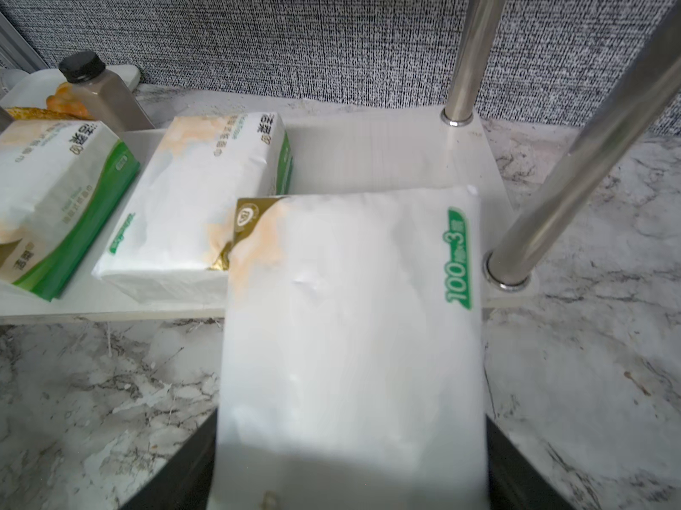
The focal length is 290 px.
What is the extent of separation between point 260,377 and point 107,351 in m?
0.293

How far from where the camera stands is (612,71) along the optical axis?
1.048 ft

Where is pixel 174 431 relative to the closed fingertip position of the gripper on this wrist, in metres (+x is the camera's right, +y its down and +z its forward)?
(-0.136, 0.083, 0.139)

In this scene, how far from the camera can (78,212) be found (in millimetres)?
233

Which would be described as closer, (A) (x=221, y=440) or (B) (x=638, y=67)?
(A) (x=221, y=440)

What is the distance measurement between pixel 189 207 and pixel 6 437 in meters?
0.259

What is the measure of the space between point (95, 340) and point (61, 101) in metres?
0.383

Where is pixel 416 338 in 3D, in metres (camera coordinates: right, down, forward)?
(0.017, 0.018, 0.066)

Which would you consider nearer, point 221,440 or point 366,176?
point 221,440

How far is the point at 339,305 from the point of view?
0.228 ft

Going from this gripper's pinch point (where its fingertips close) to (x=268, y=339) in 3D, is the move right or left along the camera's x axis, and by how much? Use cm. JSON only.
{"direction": "left", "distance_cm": 2.0}

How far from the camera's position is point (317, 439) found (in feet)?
0.205

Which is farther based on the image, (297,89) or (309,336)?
(297,89)

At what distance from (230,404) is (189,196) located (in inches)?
6.01

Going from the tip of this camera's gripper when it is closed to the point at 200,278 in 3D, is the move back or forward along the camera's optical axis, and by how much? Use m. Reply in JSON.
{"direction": "forward", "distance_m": 0.075}

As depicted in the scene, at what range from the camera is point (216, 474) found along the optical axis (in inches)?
2.63

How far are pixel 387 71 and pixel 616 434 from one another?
1.380 feet

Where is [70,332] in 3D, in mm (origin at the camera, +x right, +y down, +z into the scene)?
(-266, 71, 289)

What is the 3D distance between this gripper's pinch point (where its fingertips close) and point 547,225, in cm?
12.7

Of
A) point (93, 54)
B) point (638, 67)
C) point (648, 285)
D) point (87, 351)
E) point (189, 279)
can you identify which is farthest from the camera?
point (93, 54)

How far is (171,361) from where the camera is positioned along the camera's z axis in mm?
264

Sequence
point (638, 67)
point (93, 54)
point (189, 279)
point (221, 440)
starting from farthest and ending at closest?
point (93, 54)
point (189, 279)
point (638, 67)
point (221, 440)

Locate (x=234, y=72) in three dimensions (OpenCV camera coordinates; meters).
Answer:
(-0.171, -0.276, 0.459)

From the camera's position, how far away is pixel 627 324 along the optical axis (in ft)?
0.761

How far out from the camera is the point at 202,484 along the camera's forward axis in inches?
2.75

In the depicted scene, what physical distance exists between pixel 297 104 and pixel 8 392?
0.432 metres

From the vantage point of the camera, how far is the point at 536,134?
34.7 cm
